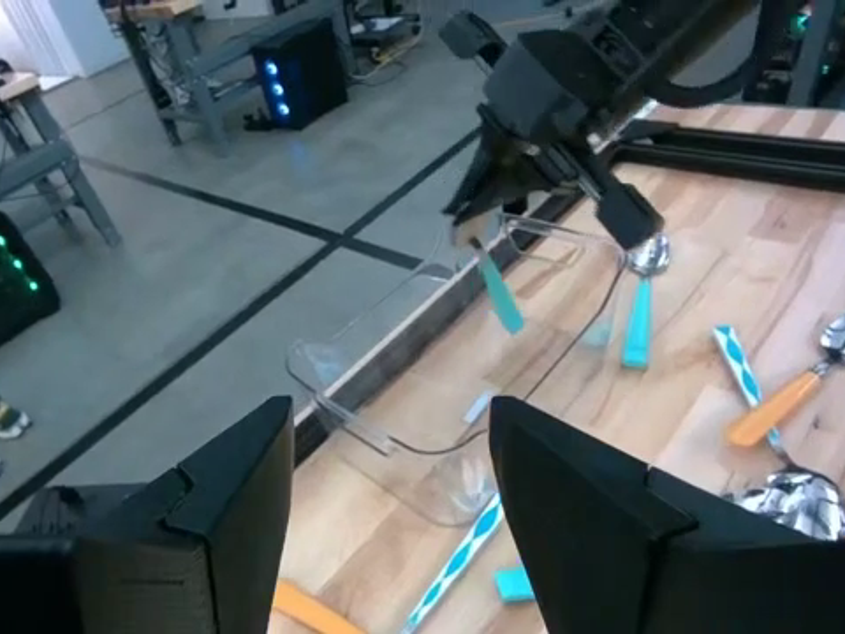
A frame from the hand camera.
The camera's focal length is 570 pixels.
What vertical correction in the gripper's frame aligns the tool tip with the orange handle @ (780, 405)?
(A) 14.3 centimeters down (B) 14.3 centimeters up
(A) 14.3 centimeters down

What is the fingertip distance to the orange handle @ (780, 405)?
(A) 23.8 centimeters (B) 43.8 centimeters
(B) 43.8 centimeters

